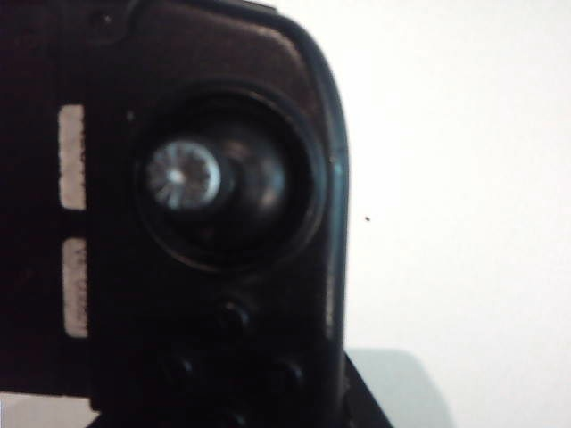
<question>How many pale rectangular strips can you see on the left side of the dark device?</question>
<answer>Two</answer>
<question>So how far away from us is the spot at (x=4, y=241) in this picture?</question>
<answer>8.5 centimetres</answer>
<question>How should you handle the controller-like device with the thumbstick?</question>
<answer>Hold its casing, avoid pressing the stick</answer>
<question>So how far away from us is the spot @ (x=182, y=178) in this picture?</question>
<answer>6.8 centimetres</answer>
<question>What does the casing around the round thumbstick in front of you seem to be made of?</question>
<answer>Dark plastic</answer>
